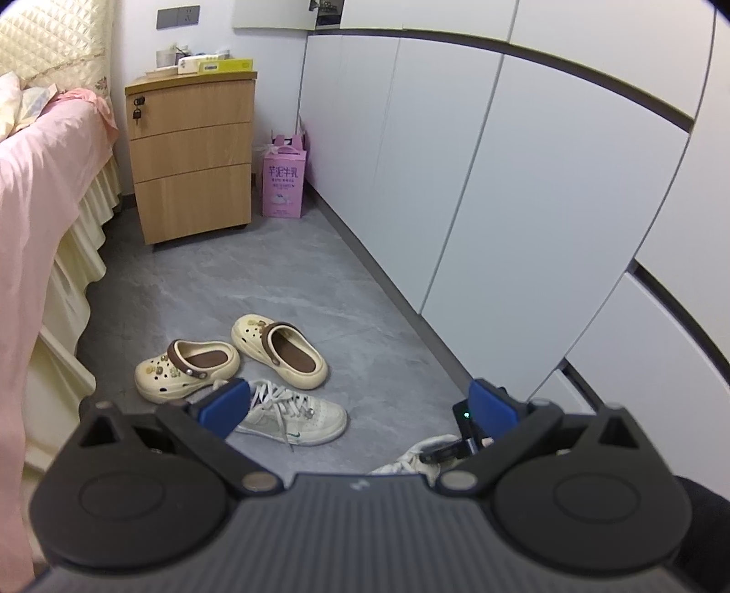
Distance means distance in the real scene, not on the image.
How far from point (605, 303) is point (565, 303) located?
0.076 m

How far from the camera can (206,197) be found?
1002mm

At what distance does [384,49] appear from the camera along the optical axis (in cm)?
71.4

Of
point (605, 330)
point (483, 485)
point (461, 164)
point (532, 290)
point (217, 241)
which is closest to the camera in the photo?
point (483, 485)

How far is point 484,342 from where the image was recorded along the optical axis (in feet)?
2.252

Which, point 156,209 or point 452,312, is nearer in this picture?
point 452,312

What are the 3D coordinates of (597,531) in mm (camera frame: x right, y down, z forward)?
(41, 40, 38)

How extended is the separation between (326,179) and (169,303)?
2.354 ft

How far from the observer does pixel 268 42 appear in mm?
1056

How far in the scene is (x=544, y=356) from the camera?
0.549 metres

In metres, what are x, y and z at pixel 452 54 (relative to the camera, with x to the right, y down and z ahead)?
(0.183, -0.510, 0.538)

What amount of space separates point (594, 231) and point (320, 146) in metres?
1.064

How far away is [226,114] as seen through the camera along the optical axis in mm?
850

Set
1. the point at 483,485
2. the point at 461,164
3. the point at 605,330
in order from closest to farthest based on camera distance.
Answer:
the point at 483,485, the point at 605,330, the point at 461,164

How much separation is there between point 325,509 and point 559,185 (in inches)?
21.73

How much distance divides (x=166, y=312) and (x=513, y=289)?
88.5 centimetres

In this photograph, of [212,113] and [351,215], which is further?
[351,215]

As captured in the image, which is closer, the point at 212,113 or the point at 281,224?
the point at 212,113

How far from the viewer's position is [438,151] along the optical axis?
67.1 centimetres

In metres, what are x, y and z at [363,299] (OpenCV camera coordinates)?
(0.000, -0.013, 1.021)

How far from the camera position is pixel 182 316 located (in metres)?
0.851

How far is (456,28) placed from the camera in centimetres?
50.0

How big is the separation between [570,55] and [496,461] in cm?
57.0
